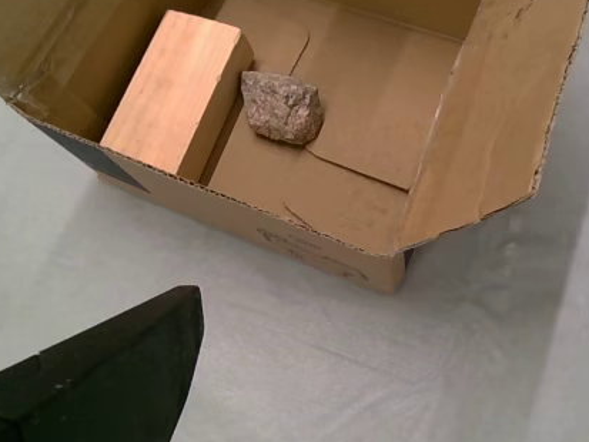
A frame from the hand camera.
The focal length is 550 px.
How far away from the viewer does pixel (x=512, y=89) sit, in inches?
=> Depth: 8.9 inches.
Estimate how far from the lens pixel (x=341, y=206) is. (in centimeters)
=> I'd say 38.0 centimeters.
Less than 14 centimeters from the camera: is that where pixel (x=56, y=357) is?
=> Yes.
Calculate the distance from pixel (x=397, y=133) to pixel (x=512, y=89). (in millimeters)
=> About 162 millimeters.
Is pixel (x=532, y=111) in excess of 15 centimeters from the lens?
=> Yes.
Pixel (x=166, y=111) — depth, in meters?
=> Roughly 0.383 meters.
